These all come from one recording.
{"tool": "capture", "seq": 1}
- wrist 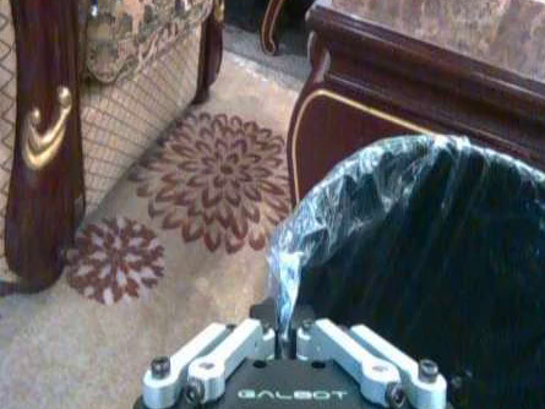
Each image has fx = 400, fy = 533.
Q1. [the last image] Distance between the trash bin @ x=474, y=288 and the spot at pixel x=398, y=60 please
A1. 402 millimetres

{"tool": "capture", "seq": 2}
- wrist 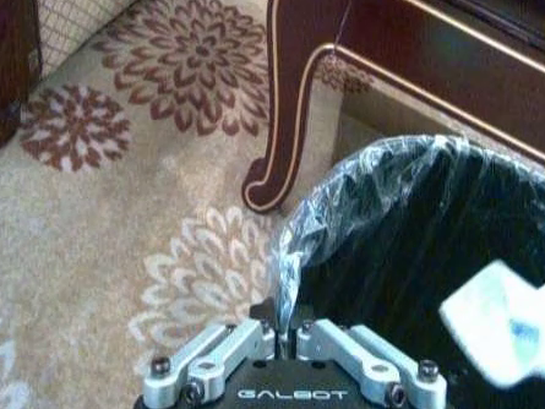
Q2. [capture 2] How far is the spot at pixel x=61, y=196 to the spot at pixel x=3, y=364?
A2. 247 millimetres

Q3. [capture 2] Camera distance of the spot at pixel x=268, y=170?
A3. 771 millimetres

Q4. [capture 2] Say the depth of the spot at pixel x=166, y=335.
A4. 627 millimetres

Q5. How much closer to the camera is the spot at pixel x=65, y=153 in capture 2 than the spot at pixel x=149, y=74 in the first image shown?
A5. 240 millimetres

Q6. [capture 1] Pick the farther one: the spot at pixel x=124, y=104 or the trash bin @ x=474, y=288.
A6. the spot at pixel x=124, y=104

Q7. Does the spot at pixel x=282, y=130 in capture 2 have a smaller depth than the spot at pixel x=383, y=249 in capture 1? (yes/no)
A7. no

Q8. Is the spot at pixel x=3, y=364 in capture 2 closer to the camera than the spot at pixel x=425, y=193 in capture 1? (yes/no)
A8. no

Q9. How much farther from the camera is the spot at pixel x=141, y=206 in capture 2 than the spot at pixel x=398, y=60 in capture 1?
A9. 162 millimetres

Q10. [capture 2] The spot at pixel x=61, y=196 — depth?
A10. 706 millimetres

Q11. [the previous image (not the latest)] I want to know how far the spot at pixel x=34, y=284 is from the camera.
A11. 759 millimetres

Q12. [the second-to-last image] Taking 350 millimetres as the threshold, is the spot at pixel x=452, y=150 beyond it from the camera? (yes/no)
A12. no

